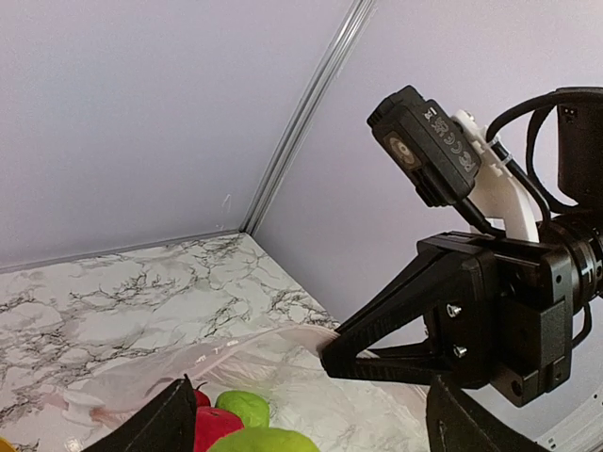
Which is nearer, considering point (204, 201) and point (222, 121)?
point (222, 121)

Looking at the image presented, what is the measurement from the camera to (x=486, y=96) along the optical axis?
485 mm

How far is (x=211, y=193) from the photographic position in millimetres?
669

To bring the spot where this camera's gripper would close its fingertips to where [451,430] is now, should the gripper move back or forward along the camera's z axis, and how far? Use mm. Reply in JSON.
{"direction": "back", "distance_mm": 20}

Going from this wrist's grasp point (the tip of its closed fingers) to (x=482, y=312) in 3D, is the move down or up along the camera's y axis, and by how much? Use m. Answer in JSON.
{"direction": "up", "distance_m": 0.020}

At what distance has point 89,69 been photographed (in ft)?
1.067

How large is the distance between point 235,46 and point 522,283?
0.548 metres

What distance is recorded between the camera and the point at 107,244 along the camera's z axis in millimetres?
524

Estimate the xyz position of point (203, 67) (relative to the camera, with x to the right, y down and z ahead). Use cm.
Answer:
(-17.3, -27.6, 46.4)

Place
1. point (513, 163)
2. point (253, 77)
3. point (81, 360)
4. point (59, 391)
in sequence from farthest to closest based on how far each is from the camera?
point (253, 77) → point (81, 360) → point (59, 391) → point (513, 163)

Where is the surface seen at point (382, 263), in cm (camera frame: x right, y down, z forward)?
(15.5, 6.4, 64.5)

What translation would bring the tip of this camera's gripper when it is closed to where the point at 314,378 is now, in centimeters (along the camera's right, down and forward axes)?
(1.1, 19.8, 41.7)

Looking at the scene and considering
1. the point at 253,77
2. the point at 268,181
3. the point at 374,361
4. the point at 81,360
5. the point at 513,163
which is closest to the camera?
the point at 513,163

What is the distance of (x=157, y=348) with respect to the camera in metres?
0.413

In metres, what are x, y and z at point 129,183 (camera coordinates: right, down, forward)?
(-0.312, -0.086, 0.494)

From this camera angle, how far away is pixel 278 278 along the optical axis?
2.322ft

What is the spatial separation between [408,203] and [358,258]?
0.527 feet

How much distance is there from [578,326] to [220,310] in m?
0.662

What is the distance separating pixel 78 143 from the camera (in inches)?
14.88

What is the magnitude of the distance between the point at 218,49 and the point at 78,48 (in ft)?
0.765

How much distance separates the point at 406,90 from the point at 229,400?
361 mm

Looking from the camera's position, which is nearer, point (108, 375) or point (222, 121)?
point (108, 375)

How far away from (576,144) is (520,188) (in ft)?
0.175

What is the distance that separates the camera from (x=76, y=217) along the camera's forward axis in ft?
1.456

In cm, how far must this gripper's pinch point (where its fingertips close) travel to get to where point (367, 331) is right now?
4.9

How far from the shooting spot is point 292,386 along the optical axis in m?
0.475

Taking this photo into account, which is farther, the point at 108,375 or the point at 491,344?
the point at 108,375
